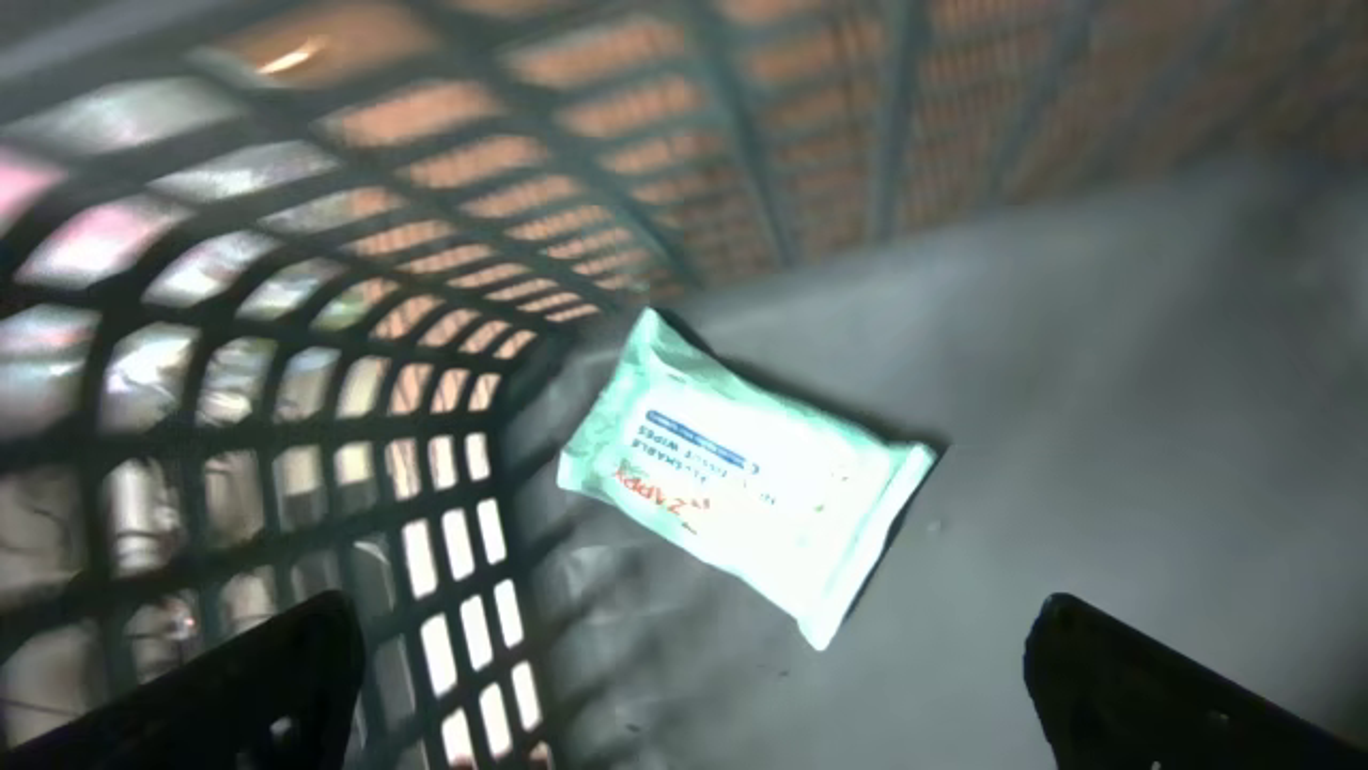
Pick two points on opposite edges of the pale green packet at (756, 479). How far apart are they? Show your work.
Physical size ≈ 12.5 cm
Edges: (604, 391), (879, 551)
Size in the image = √((879 - 604)² + (551 - 391)²) = 318 px
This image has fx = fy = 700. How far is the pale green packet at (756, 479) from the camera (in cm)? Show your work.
Depth = focal length · physical size / size in the image = 700 · 12.5 / 318 = 27.5 cm
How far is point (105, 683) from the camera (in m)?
0.150
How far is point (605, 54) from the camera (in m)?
0.120
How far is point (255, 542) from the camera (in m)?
0.190
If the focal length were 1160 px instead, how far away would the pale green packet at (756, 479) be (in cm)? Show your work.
Depth = focal length · physical size / size in the image = 1160 · 12.5 / 318 = 45.6 cm
